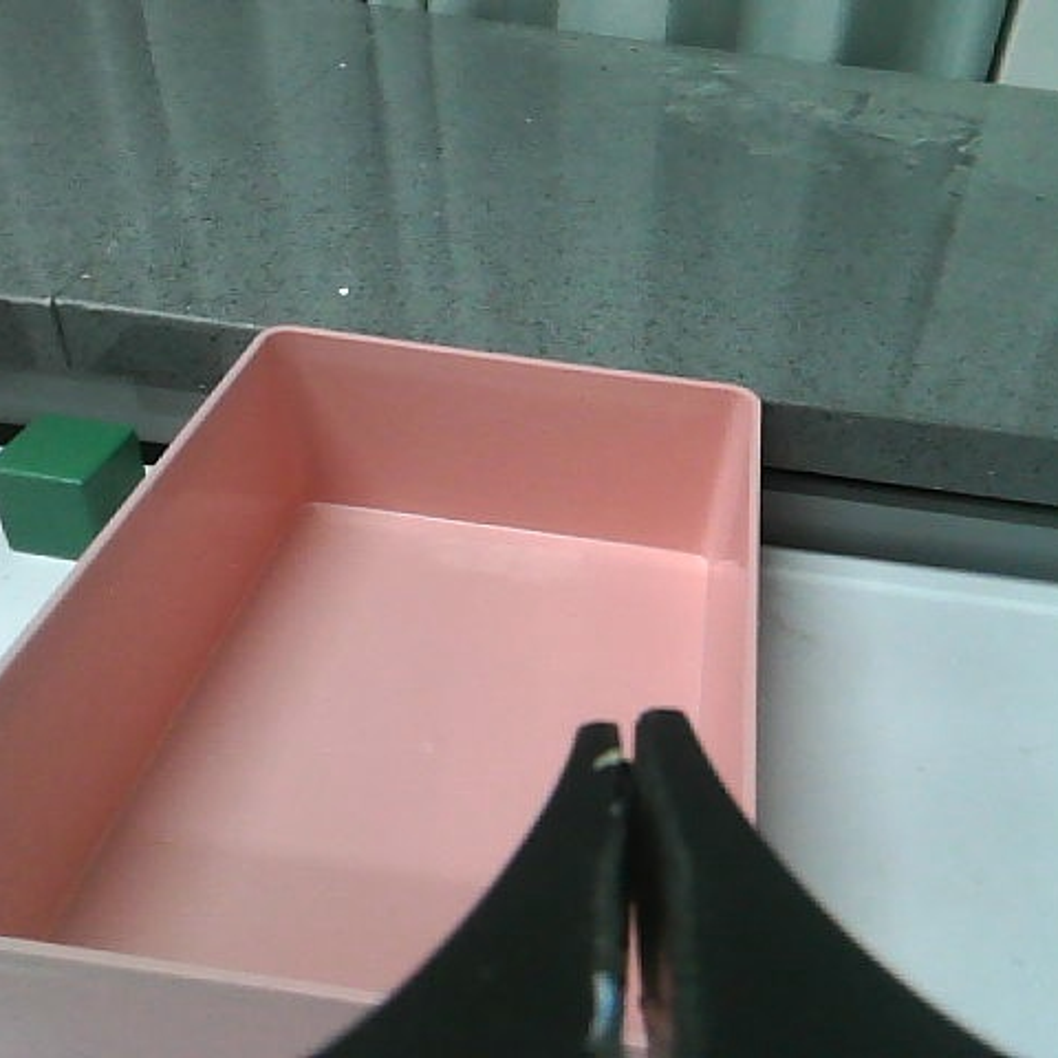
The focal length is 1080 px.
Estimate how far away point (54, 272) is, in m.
0.55
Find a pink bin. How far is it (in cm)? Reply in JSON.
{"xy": [274, 737], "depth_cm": 44.5}
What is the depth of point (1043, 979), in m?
0.40
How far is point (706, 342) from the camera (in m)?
0.57
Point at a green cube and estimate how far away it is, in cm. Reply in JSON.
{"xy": [60, 479], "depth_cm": 50.1}
